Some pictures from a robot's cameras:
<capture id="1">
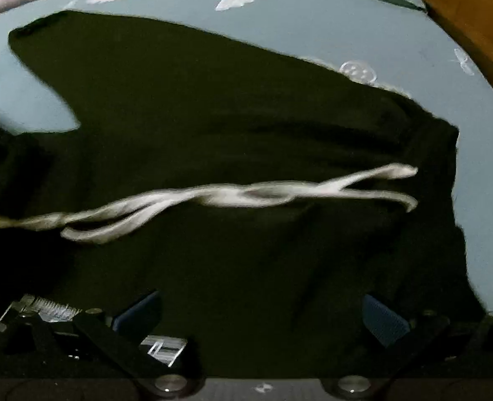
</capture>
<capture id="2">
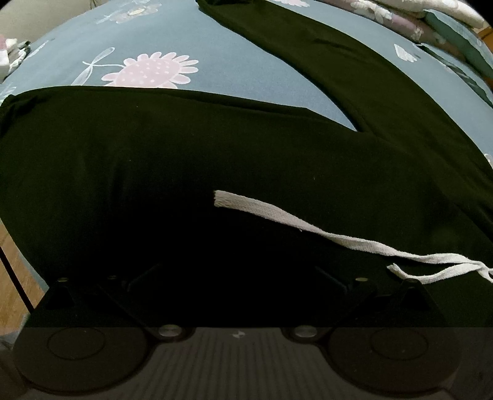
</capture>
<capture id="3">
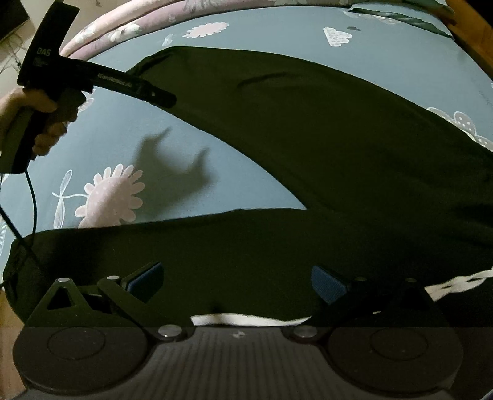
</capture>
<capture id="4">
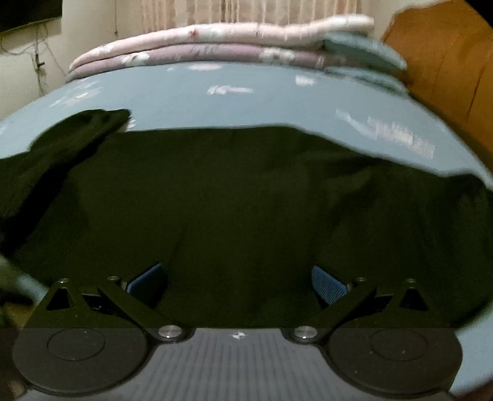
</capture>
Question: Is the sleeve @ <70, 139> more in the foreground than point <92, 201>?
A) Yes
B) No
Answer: B

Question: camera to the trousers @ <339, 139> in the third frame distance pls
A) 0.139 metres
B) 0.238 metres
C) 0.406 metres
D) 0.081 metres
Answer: B

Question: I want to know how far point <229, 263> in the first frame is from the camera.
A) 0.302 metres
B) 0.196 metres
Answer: B

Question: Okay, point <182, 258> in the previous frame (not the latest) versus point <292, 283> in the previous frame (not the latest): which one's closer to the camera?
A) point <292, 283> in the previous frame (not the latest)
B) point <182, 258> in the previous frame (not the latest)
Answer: A

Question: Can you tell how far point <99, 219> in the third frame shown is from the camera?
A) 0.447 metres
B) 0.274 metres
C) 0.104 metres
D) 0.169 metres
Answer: B

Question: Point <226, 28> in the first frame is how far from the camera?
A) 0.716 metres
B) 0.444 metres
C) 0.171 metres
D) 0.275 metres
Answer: B

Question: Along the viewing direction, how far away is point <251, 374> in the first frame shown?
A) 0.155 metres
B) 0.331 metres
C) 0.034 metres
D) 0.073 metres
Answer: A

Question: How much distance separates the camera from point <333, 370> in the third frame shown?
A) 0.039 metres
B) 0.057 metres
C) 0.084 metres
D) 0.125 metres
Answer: A

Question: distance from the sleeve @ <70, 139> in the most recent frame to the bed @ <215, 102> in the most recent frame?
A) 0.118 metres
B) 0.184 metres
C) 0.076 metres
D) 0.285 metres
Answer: D

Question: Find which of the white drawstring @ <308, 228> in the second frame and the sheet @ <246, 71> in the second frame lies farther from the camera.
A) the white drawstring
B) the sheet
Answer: B

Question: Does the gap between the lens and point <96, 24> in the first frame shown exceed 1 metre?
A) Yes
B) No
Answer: B

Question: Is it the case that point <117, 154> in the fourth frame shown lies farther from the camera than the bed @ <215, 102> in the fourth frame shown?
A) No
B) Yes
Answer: A

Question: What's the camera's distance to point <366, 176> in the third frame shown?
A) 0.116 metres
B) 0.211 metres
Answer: B

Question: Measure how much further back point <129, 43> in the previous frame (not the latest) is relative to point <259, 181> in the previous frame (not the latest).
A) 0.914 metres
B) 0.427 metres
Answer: B

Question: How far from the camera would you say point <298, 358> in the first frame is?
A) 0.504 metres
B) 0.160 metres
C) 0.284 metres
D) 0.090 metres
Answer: B

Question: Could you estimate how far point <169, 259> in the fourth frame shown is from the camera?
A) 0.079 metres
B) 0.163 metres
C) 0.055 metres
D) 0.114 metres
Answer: B

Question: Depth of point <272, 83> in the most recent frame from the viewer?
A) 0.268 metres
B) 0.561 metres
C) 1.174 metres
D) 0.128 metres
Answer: B

